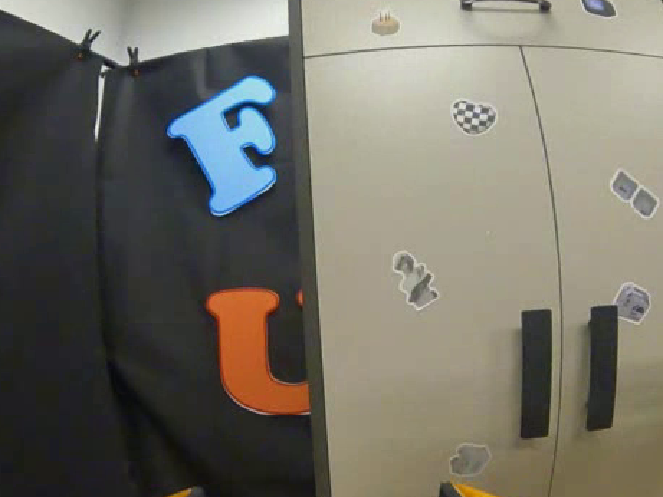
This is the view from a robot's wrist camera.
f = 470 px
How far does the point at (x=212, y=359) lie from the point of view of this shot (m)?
around 0.958 metres
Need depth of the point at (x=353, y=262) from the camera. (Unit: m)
around 0.501 metres
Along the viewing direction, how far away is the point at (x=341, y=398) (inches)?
around 19.2 inches
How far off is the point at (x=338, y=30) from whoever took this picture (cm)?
around 54.2 centimetres
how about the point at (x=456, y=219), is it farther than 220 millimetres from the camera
yep
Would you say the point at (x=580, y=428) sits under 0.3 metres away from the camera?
nope
